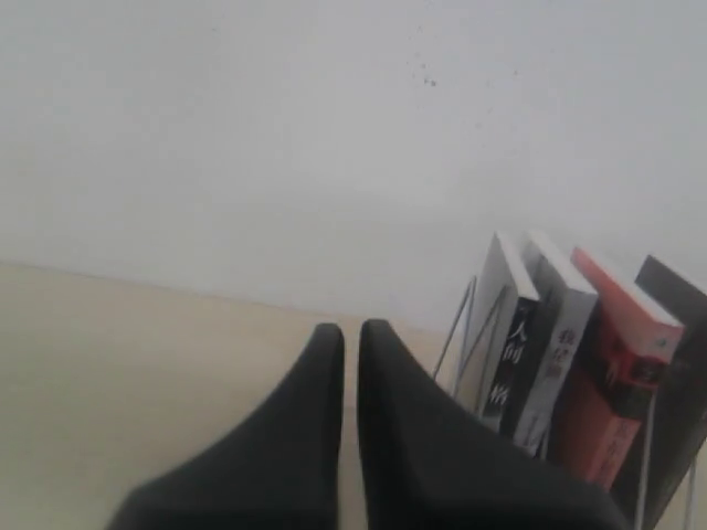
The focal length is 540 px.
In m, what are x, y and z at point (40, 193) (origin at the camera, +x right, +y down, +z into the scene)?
(-0.381, -0.057, 0.673)

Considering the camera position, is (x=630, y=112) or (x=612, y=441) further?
(x=630, y=112)

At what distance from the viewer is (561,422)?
37.1 centimetres

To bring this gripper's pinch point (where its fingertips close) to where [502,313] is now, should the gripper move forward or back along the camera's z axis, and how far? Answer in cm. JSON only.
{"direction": "forward", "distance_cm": 21.3}

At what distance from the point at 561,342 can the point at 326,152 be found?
38.2cm

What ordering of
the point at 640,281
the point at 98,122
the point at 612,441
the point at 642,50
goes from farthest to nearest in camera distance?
the point at 98,122
the point at 642,50
the point at 640,281
the point at 612,441

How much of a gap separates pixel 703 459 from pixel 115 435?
1.840 ft

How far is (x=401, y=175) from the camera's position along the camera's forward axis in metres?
0.647

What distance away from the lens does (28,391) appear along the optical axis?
46.0 centimetres

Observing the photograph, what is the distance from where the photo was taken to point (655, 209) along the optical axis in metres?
0.647

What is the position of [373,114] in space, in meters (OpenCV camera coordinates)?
(0.026, -0.145, 0.625)

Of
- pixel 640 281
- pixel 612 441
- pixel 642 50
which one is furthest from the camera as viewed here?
pixel 642 50

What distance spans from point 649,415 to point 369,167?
15.25 inches

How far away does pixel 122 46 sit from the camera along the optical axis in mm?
614

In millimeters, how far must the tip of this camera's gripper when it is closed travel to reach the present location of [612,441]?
264

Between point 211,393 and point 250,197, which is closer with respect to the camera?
point 211,393

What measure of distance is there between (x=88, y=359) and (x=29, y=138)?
0.983 feet

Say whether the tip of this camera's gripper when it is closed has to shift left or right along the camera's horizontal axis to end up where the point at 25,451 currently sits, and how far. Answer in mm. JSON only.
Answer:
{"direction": "left", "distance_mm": 237}

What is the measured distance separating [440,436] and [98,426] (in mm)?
439

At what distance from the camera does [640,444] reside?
14.51 inches

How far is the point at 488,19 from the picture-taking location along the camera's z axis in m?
0.587

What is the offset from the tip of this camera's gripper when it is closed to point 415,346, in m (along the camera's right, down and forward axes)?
(0.077, 0.098, 0.547)

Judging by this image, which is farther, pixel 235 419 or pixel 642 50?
pixel 642 50

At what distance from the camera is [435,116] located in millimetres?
623

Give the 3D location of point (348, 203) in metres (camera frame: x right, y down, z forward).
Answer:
(-0.003, -0.044, 0.661)

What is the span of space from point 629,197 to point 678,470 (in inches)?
14.55

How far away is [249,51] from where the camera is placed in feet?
1.997
